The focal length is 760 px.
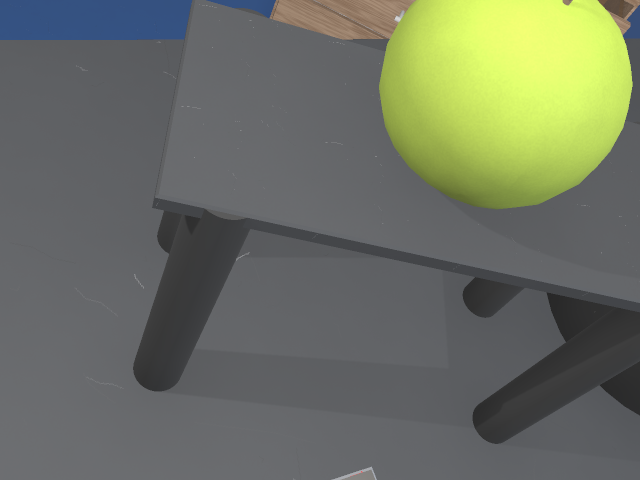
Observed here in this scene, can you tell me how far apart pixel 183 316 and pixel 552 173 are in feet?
0.498

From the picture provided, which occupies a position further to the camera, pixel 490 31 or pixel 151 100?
pixel 151 100

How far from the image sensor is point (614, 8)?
152.1 cm

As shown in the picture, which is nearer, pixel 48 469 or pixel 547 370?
pixel 48 469

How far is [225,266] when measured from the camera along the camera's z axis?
0.905 feet

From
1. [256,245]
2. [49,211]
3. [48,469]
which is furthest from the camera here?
[256,245]

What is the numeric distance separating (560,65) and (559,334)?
0.925 feet

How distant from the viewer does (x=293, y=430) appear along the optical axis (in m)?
0.383

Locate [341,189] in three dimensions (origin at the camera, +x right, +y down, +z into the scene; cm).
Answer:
(0.8, -1.8, 26.8)

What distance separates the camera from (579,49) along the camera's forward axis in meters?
0.226

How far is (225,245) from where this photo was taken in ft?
0.855

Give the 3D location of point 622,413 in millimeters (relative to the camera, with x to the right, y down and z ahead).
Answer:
(180, 104, 456)

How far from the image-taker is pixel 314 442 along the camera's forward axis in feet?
1.257

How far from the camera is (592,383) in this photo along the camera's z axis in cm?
34.5

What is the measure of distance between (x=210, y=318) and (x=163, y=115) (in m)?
0.136

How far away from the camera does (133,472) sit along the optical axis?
0.347 m

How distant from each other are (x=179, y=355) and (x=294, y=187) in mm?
116

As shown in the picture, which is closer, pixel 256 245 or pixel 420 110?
pixel 420 110

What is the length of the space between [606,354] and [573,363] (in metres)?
0.020

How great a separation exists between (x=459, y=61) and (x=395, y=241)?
6.6 cm

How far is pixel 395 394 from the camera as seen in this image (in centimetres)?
41.2

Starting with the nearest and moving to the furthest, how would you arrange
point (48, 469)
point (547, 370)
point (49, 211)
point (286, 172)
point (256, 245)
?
point (286, 172) → point (48, 469) → point (547, 370) → point (49, 211) → point (256, 245)

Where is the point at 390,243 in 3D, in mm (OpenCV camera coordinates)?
(24, 1, 262)
